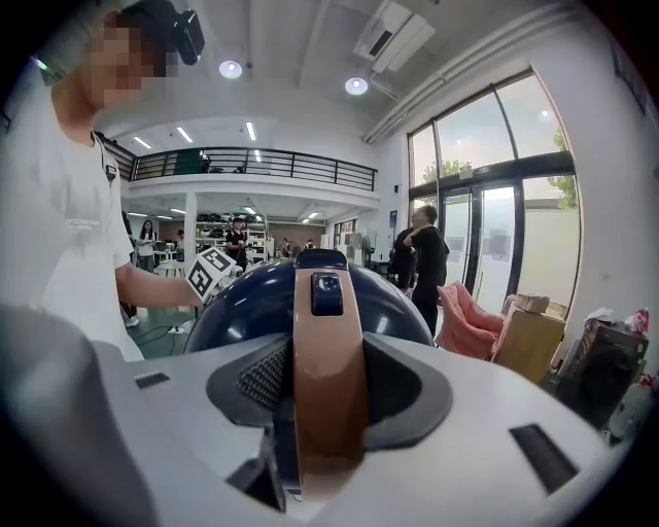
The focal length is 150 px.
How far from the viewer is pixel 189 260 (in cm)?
324.0

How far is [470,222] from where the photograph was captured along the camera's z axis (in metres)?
2.29

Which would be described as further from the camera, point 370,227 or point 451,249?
point 370,227

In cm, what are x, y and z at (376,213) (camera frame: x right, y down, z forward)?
(147.6, -145.7, 482.1)

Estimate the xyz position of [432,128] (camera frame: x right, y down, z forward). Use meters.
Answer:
(2.529, -3.230, 2.754)

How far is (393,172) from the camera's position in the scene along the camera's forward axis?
12.899 feet

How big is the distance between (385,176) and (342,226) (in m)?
2.91

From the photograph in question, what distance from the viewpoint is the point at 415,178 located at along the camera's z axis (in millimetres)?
3621

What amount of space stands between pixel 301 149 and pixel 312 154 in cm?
39.3

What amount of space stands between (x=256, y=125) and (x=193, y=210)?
3.25 m

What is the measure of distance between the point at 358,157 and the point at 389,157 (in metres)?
1.01

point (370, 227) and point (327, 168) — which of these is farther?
point (370, 227)

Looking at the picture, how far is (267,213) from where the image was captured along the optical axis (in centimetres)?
632.8

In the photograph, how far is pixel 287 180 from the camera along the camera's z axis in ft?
12.60

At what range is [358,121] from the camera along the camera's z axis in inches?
165.58

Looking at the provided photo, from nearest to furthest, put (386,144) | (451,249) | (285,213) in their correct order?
(451,249) < (386,144) < (285,213)

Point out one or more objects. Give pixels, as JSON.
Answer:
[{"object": "copper-coloured handle band", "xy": [327, 381]}]

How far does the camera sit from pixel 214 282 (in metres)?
0.25
